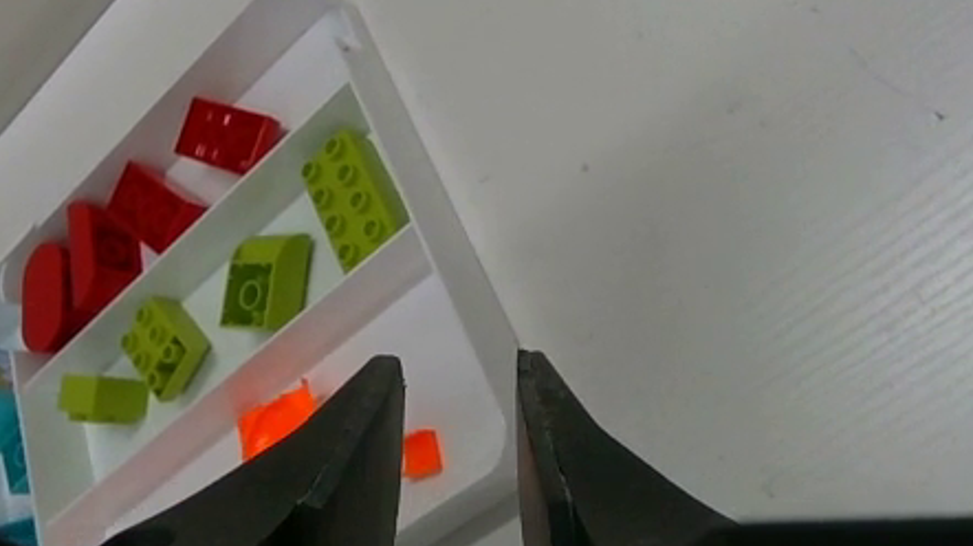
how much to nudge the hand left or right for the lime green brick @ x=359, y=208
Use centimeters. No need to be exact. Left: 5 cm.
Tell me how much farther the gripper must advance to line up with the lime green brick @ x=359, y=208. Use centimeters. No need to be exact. ~17 cm.
